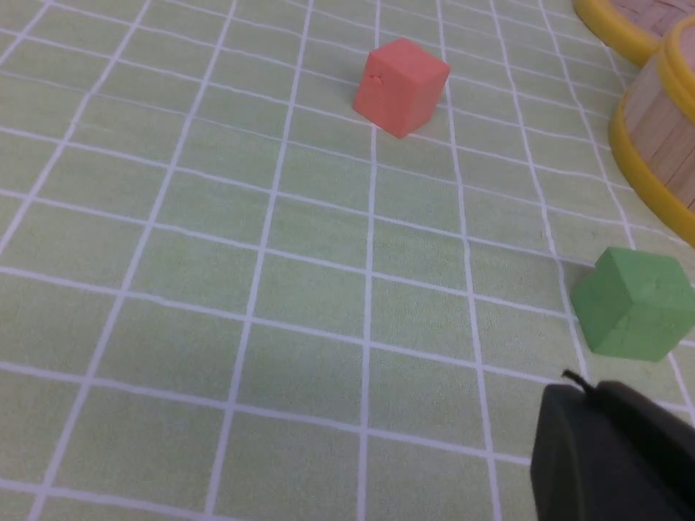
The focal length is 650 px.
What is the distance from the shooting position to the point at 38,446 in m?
0.196

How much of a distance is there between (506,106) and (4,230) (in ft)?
1.011

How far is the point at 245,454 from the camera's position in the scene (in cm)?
21.2

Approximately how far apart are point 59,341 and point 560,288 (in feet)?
0.726

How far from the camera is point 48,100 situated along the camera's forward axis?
30.7 centimetres

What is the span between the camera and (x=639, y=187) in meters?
0.392

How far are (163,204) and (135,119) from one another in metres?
0.060

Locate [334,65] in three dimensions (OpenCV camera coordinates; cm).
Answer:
(-0.8, -12.0, 40.4)

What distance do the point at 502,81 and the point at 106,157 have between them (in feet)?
0.904

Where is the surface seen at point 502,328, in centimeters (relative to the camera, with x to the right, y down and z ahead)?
(6.7, 3.0, 28.5)

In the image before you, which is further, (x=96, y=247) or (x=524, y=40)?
(x=524, y=40)

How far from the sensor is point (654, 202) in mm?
383

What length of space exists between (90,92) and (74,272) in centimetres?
11.8

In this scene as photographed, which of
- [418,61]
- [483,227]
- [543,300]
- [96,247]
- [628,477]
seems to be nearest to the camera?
[628,477]

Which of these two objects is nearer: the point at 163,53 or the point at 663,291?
the point at 663,291

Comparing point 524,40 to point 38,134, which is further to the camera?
point 524,40

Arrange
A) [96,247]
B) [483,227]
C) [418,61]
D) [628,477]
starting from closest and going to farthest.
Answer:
[628,477] → [96,247] → [483,227] → [418,61]

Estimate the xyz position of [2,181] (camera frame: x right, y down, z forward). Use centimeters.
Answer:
(-14.1, -3.2, 26.5)

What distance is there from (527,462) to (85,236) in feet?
0.621

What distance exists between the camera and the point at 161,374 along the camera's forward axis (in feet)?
0.734

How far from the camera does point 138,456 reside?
0.202 meters

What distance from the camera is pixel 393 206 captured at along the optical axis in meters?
0.323

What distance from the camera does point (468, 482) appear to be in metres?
0.228
